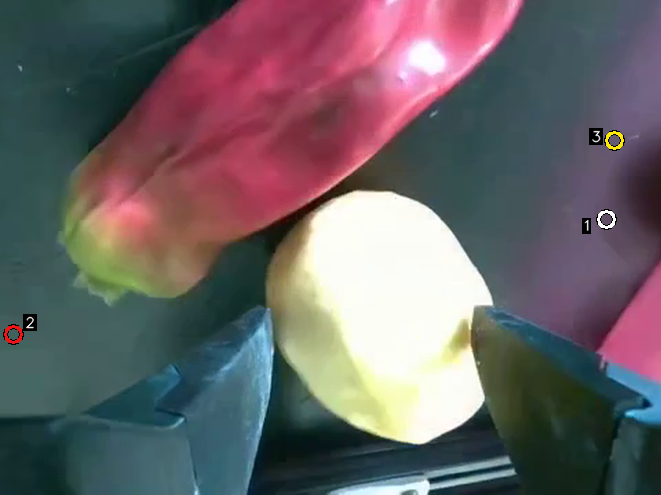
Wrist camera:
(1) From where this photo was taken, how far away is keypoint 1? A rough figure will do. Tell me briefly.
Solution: Somewhere near 16cm.
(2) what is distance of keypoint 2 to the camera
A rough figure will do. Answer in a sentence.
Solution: Keypoint 2 sits about 14cm away.
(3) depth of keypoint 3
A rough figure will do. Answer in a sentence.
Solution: That's 14cm.
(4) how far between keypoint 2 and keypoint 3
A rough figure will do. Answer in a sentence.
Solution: It's about 20cm.
